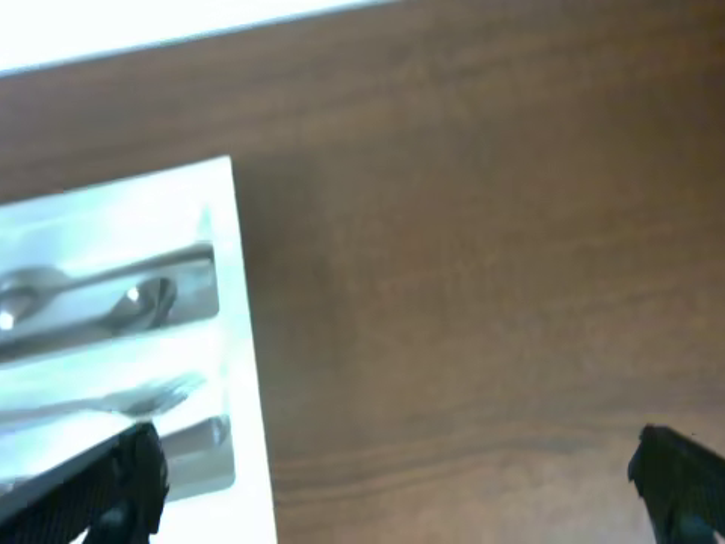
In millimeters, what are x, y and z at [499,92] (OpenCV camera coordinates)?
(119, -154, 414)

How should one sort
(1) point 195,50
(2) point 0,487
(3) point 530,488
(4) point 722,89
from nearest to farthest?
(3) point 530,488
(2) point 0,487
(4) point 722,89
(1) point 195,50

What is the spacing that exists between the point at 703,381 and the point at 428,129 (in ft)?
0.906

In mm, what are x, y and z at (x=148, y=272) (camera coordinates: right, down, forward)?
(-160, 1, 382)

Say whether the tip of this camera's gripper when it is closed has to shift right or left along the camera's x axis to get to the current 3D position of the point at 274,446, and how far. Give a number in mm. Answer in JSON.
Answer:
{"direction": "left", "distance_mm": 64}

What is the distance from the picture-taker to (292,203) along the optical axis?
39.6cm

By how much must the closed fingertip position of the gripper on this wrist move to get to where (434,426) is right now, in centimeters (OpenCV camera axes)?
(4.1, 6.7, 22.6)

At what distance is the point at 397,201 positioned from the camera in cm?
38.5

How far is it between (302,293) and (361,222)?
71 millimetres

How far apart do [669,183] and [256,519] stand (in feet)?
1.213

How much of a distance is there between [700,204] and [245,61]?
0.406 metres

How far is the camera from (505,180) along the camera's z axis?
15.02 inches

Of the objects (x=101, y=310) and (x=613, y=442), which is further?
(x=101, y=310)

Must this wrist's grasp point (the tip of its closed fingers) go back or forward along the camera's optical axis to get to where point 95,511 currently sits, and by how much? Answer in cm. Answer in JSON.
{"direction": "back", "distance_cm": 1.7}

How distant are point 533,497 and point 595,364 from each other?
96 millimetres

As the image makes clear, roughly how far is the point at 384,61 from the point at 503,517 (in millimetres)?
377

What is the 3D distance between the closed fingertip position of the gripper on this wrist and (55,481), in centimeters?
5.5

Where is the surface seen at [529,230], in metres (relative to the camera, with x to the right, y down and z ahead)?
(0.127, -0.032, 0.363)

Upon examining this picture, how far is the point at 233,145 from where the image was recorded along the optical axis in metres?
0.424

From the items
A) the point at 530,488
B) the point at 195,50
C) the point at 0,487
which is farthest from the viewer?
the point at 195,50

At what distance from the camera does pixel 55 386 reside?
0.341 metres

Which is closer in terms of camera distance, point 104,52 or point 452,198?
point 452,198

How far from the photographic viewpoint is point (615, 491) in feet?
0.959

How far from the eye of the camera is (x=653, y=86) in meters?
0.399

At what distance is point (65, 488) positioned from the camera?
0.071 m

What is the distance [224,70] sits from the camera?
0.457m

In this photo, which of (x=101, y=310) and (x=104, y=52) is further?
(x=104, y=52)
